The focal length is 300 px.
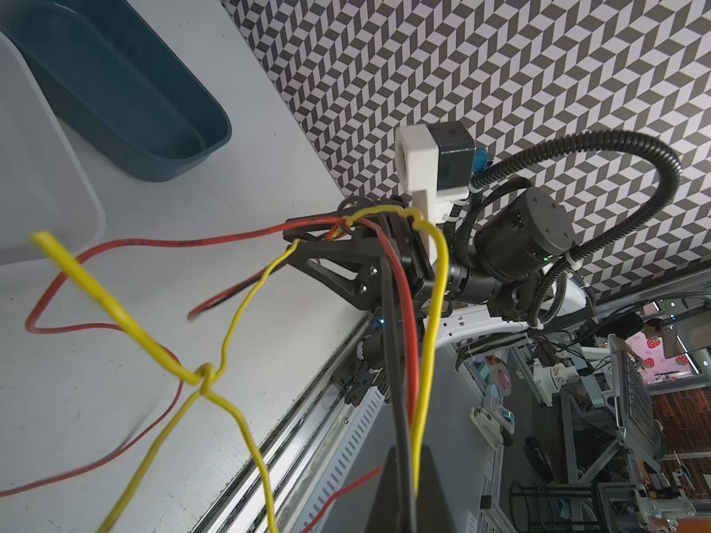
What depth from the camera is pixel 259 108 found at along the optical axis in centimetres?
75.2

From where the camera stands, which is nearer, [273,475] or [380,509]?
[380,509]

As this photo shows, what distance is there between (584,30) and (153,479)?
85.9 cm

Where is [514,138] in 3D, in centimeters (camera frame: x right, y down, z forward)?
(33.0, -24.5, 59.3)

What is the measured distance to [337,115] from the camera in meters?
0.761

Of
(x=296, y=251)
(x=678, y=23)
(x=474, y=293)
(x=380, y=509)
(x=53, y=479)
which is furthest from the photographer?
(x=678, y=23)

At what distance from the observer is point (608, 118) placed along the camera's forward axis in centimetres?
50.5

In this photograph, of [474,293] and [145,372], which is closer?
[474,293]

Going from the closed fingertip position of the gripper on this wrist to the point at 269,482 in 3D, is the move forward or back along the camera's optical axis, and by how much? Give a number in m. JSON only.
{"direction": "forward", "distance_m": 0.260}

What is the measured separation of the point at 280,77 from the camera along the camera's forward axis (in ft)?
2.607

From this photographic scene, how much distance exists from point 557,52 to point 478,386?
2.511 ft

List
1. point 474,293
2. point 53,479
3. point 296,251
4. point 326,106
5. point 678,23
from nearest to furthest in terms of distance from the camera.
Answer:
point 296,251 < point 474,293 < point 53,479 < point 678,23 < point 326,106

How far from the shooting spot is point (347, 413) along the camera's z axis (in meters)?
0.517

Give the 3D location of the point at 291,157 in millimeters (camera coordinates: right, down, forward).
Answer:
(-141, -234, 749)

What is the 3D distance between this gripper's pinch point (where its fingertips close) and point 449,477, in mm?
646

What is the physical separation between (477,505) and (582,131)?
0.764 meters

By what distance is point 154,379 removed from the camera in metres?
0.382

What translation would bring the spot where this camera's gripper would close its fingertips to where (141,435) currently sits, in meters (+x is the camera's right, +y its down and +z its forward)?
(-0.240, 0.114, 0.259)

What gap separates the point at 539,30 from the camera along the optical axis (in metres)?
0.522

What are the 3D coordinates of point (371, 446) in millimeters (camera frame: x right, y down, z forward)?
(30, 302, 514)

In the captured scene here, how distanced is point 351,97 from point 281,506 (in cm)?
74.7

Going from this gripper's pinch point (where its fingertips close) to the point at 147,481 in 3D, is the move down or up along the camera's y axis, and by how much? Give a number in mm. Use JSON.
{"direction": "down", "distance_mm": 153}

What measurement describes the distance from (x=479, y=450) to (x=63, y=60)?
1.006 m

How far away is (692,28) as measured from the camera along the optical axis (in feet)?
1.373

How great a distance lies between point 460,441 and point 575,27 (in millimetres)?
813

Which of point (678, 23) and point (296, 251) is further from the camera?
point (678, 23)

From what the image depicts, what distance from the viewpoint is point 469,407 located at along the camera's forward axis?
2.498 feet
